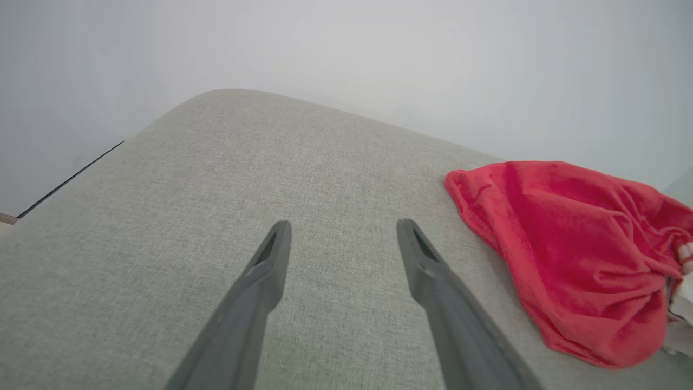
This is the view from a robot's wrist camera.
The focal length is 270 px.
Operator: Which has the larger distance to the camera, the spot at (97, 241) or the wall seen at (379, 54)?
Robot: the wall seen at (379, 54)
Operator: Which has the larger distance to the camera, the spot at (392, 343) or the spot at (609, 196)?
Robot: the spot at (609, 196)
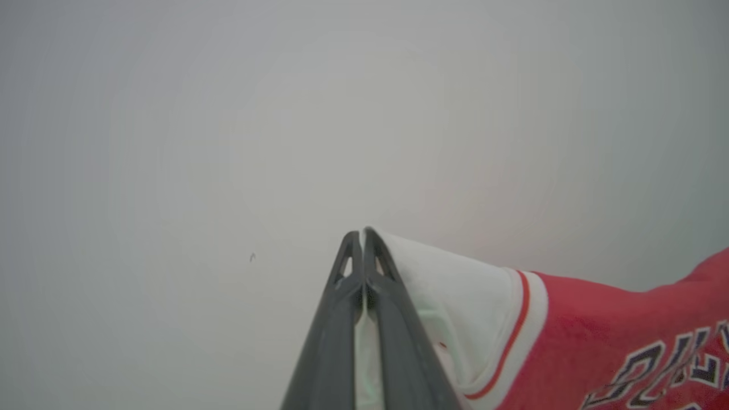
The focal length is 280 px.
Operator: Which has the larger distance to the camera, the spot at (526, 181) or the plain pale backdrop seen at (170, 113)?
Robot: the spot at (526, 181)
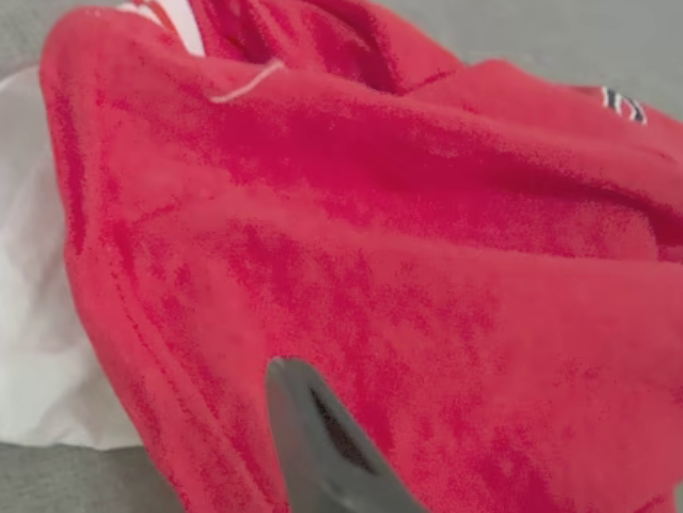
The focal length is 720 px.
Operator: Which has the larger distance to the camera, the spot at (109, 89) or the spot at (453, 168)?
Robot: the spot at (453, 168)
